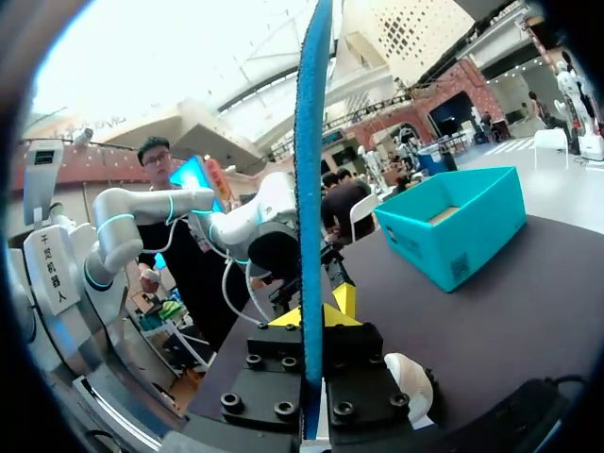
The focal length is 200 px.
> What's the depth of the spot at pixel (361, 309) in this frame in millimetres?
Maybe 417 millimeters.
> What's the z-distance of the spot at pixel (342, 303) from the camera in millimetres?
Looks like 209 millimeters.
> Tell me: the spot at pixel (419, 99) or the spot at pixel (428, 187), which is nearer the camera?
That would be the spot at pixel (428, 187).
> Which of the spot at pixel (337, 321) or the spot at pixel (335, 283) is the shorter distance from the camera?
I'd say the spot at pixel (337, 321).
> How far does the camera sit from the spot at pixel (389, 238) in millimetres?
Its depth is about 588 millimeters.
> What's the straight distance from the spot at pixel (419, 99) over to the spot at pixel (337, 321) in millimetres?
Straight line: 7569 millimeters.
